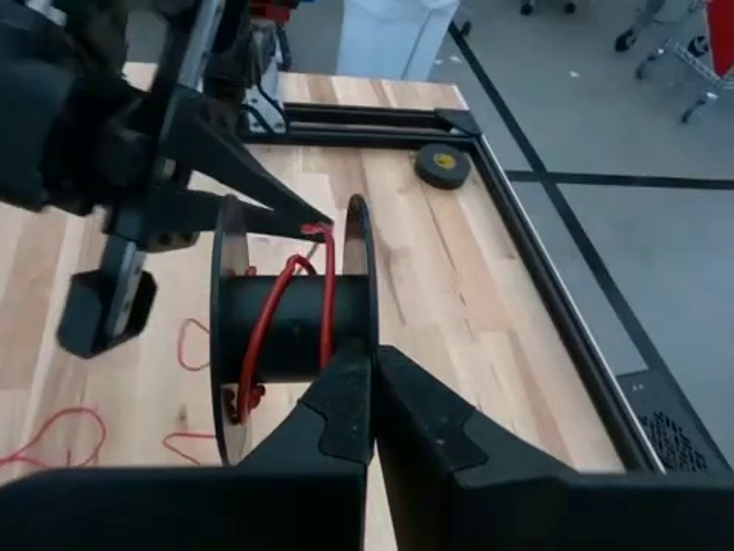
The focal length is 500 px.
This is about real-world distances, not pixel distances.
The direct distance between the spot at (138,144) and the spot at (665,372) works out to 179.2 cm.
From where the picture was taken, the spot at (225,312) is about 11.7 cm away.
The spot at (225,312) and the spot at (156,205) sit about 10.5 cm from each other.
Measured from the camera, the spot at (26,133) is 14.7 cm away.
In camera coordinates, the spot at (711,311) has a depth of 184.3 cm.
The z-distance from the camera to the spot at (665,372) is 162.0 cm.
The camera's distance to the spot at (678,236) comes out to 207.8 cm.
